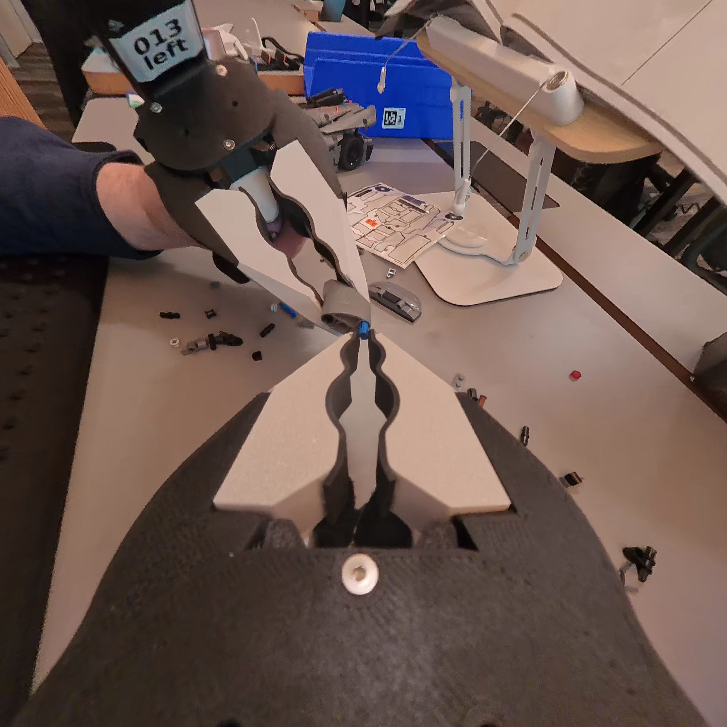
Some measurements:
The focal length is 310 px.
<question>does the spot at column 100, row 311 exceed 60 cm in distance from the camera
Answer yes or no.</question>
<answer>No.</answer>
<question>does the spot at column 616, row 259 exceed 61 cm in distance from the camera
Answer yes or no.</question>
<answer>No.</answer>
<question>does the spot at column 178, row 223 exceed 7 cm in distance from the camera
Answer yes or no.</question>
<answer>Yes.</answer>
